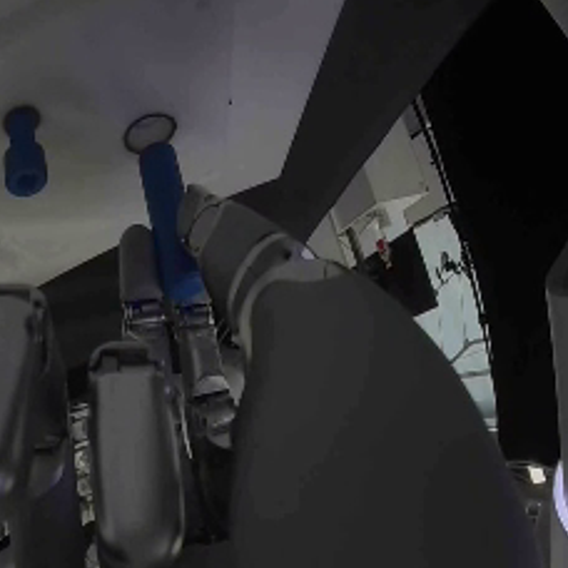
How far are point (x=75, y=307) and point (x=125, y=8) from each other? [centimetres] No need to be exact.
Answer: 27 cm
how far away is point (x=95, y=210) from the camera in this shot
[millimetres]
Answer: 159 mm
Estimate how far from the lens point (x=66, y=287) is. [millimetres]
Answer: 235 mm
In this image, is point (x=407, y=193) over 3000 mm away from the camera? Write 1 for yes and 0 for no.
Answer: 0
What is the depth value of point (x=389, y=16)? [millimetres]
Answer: 136 mm
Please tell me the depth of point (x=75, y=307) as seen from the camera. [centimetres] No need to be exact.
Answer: 28 cm
